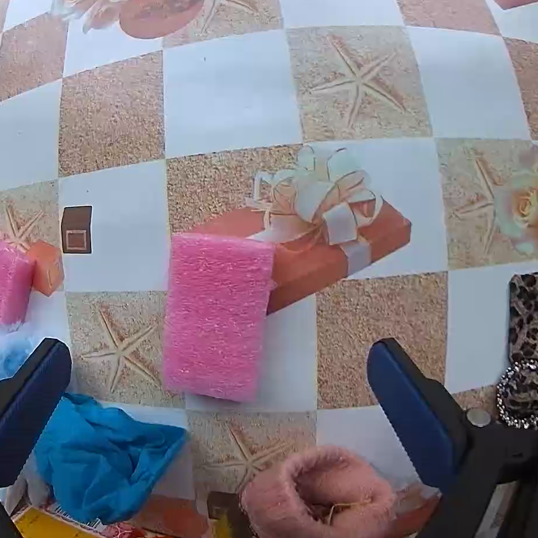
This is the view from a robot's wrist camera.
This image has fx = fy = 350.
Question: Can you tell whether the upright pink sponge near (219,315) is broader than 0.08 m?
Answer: No

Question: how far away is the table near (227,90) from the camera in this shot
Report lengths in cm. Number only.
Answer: 16.2

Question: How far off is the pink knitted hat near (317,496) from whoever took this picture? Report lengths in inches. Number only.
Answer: 4.8

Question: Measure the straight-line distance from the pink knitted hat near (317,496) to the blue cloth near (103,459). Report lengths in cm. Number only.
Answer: 9.7

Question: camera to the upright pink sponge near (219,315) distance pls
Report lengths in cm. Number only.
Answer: 14.3

